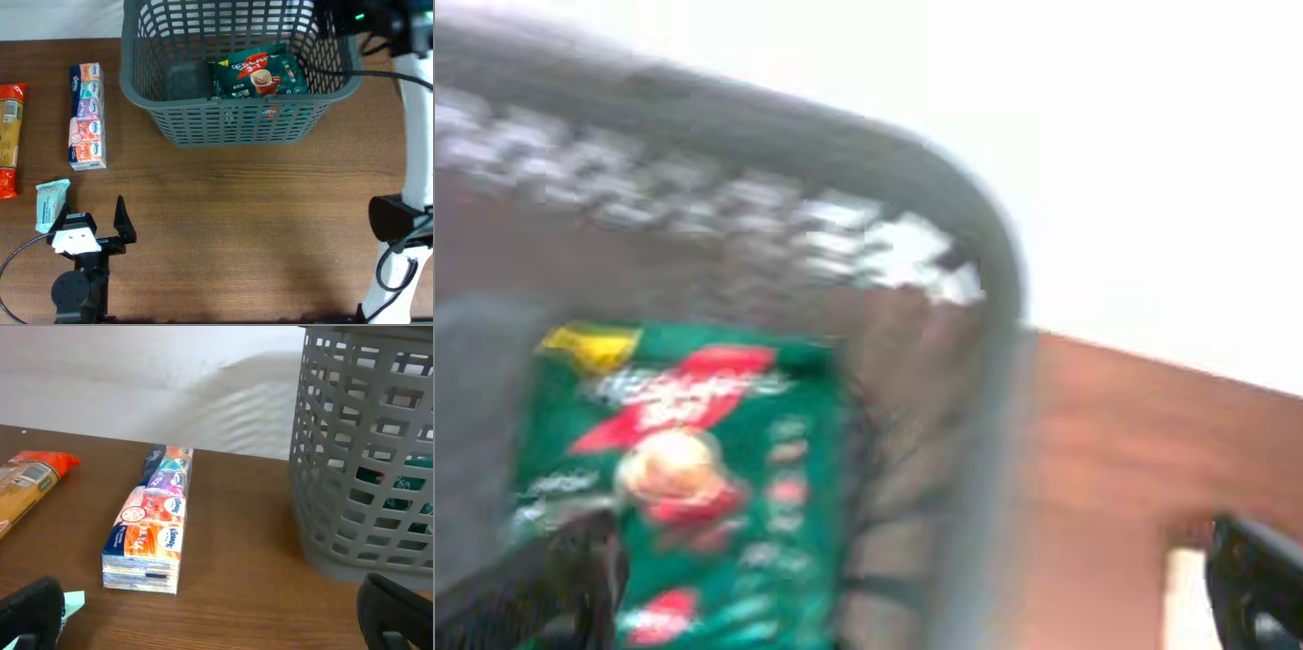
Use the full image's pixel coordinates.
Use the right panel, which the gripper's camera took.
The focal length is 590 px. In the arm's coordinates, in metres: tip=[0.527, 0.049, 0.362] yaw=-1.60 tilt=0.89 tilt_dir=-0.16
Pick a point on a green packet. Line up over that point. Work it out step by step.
Green packet: pixel (679, 478)
Where the gripper would land: (844, 588)
Error right in the picture ≈ -0.112 m
Error up in the picture ≈ 0.064 m
Picture right, in the arm's axes = (cos(yaw), sin(yaw)) = (cos(-1.60), sin(-1.60)) = (-0.029, -1.000)
Picture up, in the arm's axes = (-sin(yaw), cos(yaw)) = (1.000, -0.029)
Move = error right × picture right + error up × picture up = -0.112 × (-0.029, -1.000) + 0.064 × (1.000, -0.029) = (0.067, 0.110) m
New position = tip + move = (0.527, 0.049) + (0.067, 0.110) = (0.594, 0.159) m
Length of the move = √(0.067² + 0.110²) = 0.129 m
Lined up already (within 0.02 m)? 0.129 ≥ 0.02, so no
